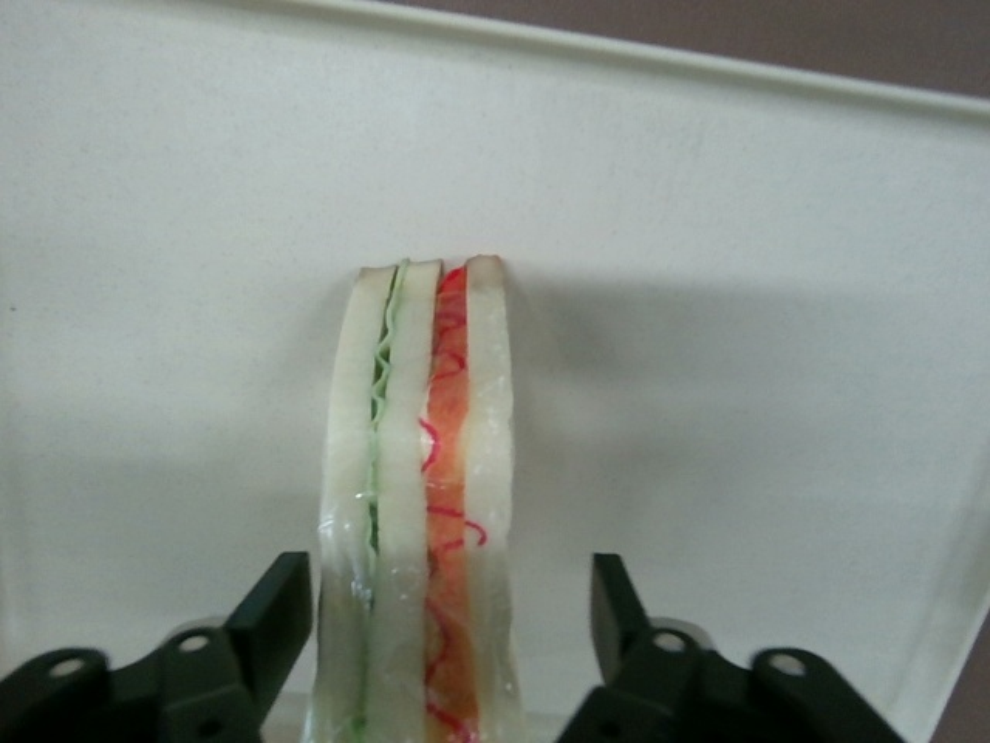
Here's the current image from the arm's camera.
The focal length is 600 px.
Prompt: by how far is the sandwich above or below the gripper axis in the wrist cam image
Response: Just 2.6 centimeters up.

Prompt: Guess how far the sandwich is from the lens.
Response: Maybe 13.6 centimeters.

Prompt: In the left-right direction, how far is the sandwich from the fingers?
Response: 0.7 centimeters left, roughly.

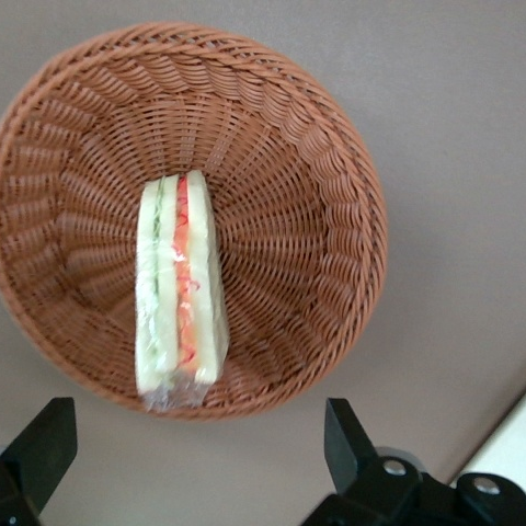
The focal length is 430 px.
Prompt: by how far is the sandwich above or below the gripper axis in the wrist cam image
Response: Just 2.3 centimeters up.

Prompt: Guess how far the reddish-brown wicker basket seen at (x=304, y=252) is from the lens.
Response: Maybe 33.9 centimeters.

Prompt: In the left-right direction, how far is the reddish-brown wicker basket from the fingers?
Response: 6.8 centimeters right, roughly.

